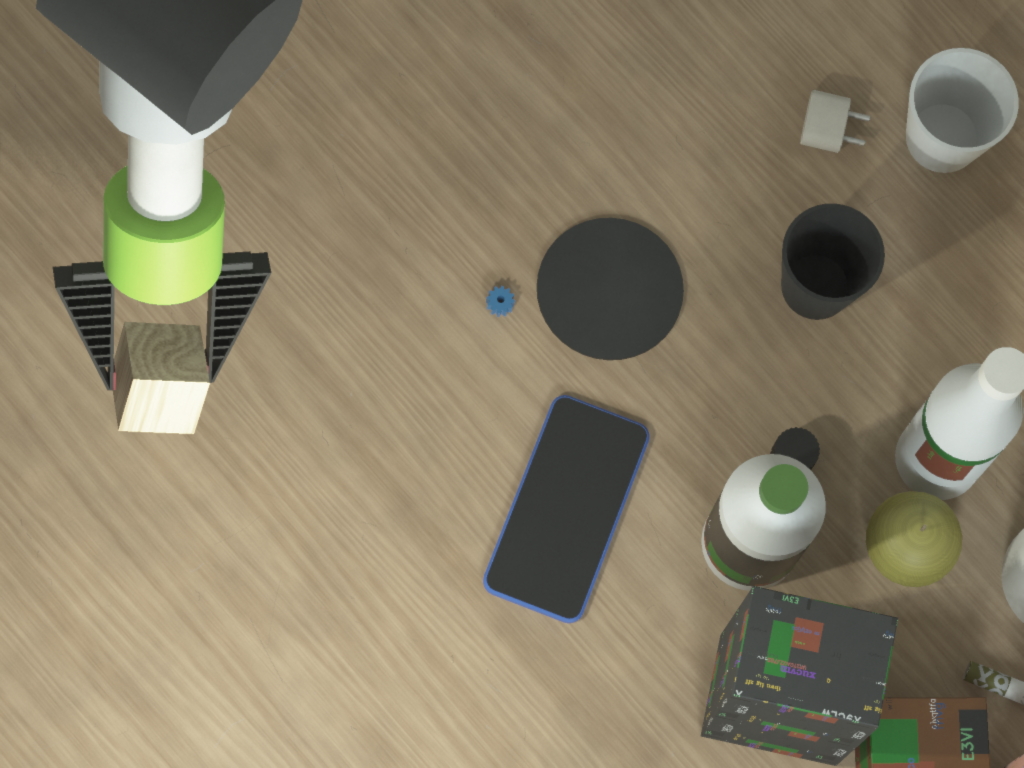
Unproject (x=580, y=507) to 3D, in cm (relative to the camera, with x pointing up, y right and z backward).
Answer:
(-8.4, 4.7, -219.0)

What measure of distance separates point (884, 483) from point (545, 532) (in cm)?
23.9

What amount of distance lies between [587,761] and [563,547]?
146 mm

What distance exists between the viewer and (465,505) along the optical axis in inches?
86.38

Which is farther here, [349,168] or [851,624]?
[349,168]

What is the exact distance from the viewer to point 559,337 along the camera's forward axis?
2225 millimetres

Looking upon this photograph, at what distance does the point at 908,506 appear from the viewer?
2155 millimetres

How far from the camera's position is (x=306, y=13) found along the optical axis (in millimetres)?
2280

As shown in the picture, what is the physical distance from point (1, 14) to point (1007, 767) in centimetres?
87.1

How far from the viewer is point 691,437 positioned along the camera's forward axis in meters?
2.216

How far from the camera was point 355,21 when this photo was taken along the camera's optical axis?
2280mm

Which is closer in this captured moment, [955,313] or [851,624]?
[851,624]

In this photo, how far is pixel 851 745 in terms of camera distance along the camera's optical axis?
81.79 inches

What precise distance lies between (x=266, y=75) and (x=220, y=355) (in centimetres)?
37.3

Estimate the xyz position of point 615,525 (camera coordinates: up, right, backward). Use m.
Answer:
(-0.097, 0.071, -2.189)

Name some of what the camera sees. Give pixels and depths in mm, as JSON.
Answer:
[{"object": "plug", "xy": [828, 122], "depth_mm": 2264}, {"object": "cap", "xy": [798, 446], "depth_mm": 2194}]

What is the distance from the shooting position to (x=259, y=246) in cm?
223.3
